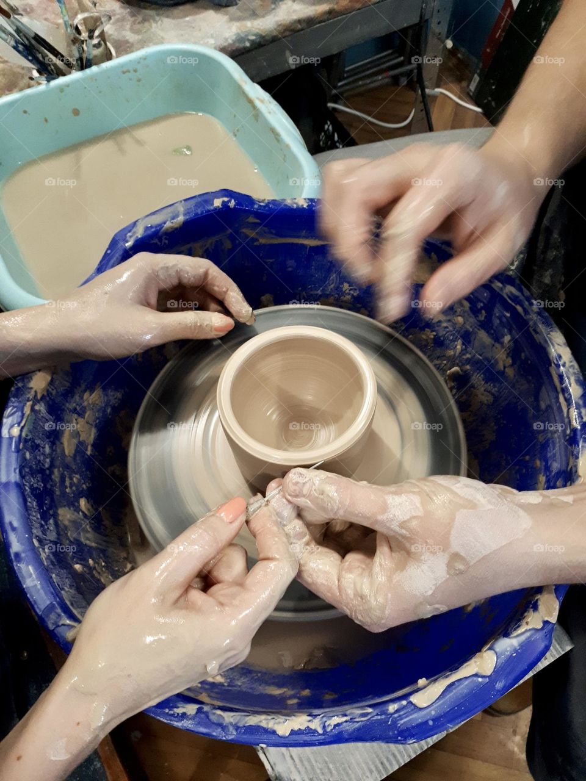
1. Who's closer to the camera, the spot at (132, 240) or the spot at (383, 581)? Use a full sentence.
Of the two, the spot at (132, 240) and the spot at (383, 581), the one nearest the camera is the spot at (383, 581).
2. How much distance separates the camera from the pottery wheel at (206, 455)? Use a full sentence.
From where the picture was taken, the pottery wheel at (206, 455) is about 56.9cm away.
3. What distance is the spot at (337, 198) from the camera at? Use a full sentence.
The distance from the camera to the spot at (337, 198) is 49.8cm.
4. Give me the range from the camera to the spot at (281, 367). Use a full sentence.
Looking through the camera, the spot at (281, 367) is about 56.4cm away.
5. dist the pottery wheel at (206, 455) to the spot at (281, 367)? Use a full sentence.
The straight-line distance between the pottery wheel at (206, 455) and the spot at (281, 367) is 9.4cm.
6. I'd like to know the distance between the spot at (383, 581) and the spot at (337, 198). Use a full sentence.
The estimated distance from the spot at (337, 198) to the spot at (383, 581) is 26.3cm.
